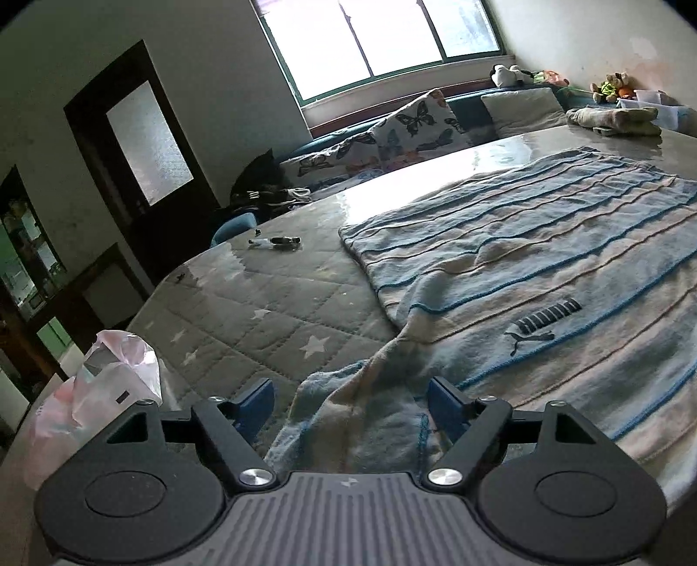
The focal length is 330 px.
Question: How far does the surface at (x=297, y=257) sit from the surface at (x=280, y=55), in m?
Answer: around 2.766 metres

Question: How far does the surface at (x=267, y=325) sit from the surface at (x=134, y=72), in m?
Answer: around 2.675 metres

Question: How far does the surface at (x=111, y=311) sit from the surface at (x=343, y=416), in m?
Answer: around 3.064 metres

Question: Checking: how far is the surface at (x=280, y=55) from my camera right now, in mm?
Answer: around 2119 millimetres

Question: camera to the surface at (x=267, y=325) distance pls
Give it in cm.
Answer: around 29.3 centimetres

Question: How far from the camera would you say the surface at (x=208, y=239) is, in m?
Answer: around 2.283 metres

